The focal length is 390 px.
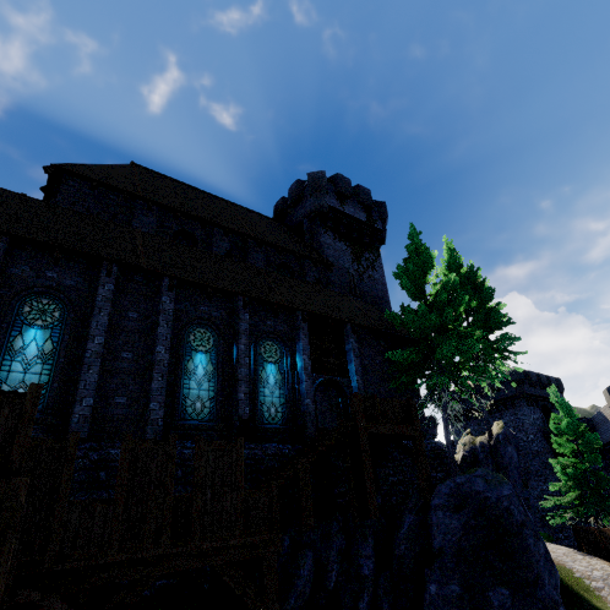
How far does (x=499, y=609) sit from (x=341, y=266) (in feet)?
65.5

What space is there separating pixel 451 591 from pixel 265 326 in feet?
38.2

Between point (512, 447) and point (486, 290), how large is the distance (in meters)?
8.95

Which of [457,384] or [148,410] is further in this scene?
[457,384]

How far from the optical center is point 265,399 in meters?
15.7

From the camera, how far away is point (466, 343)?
54.1 ft

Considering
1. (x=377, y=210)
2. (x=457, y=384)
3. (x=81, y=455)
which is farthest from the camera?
(x=377, y=210)

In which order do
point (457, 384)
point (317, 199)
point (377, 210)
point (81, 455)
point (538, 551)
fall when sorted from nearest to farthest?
point (81, 455)
point (538, 551)
point (457, 384)
point (317, 199)
point (377, 210)

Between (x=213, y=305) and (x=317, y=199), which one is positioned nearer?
(x=213, y=305)

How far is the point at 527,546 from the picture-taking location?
12.9 m

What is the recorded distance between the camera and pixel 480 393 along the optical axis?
69.5 feet

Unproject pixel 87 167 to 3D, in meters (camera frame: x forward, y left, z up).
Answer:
(19.76, 10.33, 6.63)

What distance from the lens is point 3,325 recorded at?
11930mm

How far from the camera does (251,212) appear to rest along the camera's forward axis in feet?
93.7

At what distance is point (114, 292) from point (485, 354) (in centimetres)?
1974

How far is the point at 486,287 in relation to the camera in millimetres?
24378

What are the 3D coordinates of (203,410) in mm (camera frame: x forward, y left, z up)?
(14149, 3505, -3728)

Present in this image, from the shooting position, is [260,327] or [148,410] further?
[260,327]

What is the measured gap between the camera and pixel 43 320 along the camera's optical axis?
12.6 metres

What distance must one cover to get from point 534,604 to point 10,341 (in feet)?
59.8

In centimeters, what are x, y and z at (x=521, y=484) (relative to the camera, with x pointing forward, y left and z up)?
(1881, -1089, -899)

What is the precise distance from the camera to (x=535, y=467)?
37.8 metres

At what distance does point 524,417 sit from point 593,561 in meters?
22.1
